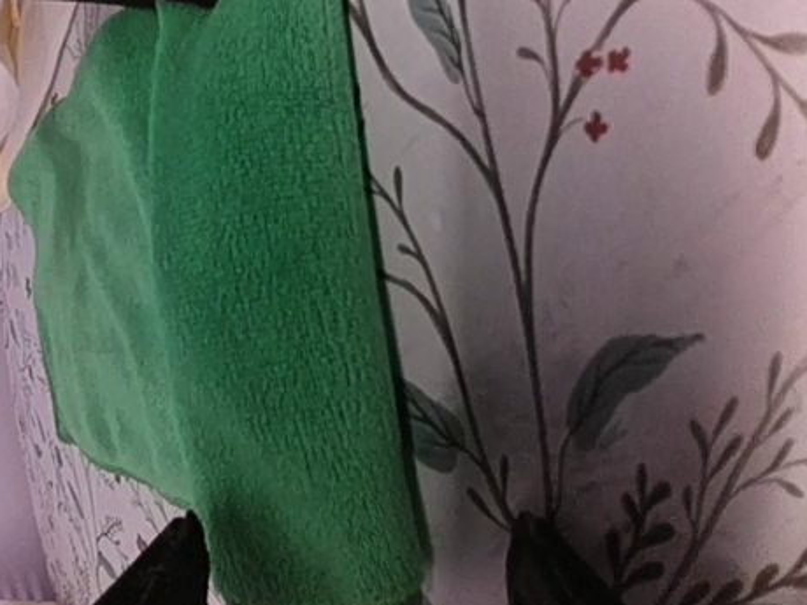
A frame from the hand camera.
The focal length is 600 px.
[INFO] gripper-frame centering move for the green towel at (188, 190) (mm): left 33 and up 48
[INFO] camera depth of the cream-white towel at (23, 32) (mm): 349
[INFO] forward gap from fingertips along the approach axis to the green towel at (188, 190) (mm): 44
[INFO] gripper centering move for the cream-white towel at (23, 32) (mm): left 229 and up 68
